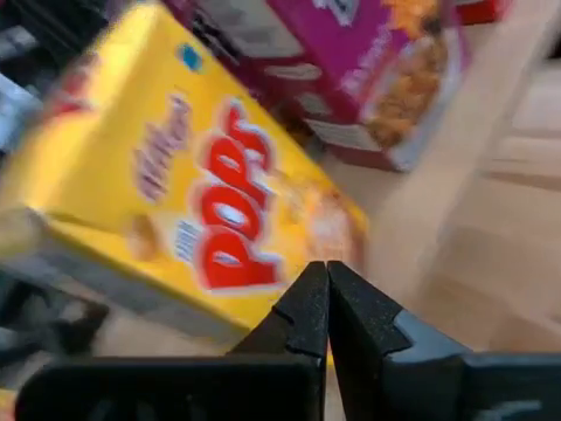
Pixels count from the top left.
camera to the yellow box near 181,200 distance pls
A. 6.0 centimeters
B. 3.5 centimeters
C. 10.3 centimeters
C

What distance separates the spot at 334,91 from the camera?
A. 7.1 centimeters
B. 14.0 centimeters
B

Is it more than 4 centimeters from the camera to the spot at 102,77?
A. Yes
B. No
A

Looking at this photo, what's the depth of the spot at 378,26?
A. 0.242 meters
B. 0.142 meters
B

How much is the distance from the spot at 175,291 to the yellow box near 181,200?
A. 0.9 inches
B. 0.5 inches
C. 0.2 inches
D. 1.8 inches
A

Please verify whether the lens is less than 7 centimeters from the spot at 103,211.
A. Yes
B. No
B

